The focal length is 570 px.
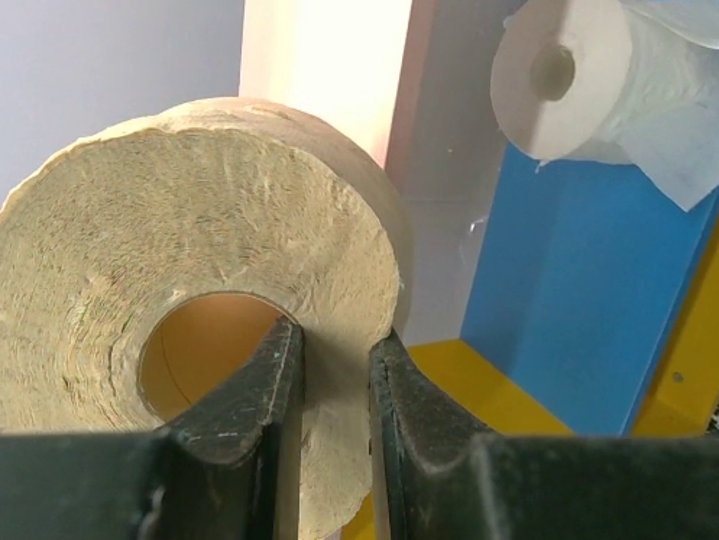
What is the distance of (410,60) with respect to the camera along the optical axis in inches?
8.94

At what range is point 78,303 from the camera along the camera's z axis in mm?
120

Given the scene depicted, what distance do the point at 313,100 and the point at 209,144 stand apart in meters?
0.196

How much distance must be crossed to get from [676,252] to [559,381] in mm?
155

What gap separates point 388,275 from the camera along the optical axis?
122 millimetres

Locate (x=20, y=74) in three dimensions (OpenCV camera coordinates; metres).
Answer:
(-0.276, -0.159, 0.448)

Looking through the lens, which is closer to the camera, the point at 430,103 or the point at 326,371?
the point at 326,371

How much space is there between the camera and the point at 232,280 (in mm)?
122

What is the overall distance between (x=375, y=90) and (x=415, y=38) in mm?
28

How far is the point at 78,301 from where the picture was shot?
0.394 ft

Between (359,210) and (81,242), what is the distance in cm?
5.8

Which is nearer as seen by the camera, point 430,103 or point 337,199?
point 337,199

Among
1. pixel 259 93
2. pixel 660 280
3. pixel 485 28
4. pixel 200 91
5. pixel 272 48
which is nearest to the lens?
pixel 272 48

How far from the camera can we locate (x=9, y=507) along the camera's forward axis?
3.1cm

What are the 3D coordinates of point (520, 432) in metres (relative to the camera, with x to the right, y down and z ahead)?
(0.135, 0.136, 0.484)

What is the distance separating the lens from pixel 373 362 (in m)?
0.113

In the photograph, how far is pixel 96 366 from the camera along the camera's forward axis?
127 mm

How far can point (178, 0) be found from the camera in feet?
1.564

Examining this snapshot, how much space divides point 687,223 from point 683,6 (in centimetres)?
14.3

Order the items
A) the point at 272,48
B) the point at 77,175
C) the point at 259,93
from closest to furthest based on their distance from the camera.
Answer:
the point at 77,175 → the point at 272,48 → the point at 259,93

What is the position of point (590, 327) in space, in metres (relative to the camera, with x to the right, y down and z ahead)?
(0.188, 0.047, 0.466)

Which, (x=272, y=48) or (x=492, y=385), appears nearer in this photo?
(x=272, y=48)

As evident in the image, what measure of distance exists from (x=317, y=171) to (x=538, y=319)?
440 mm
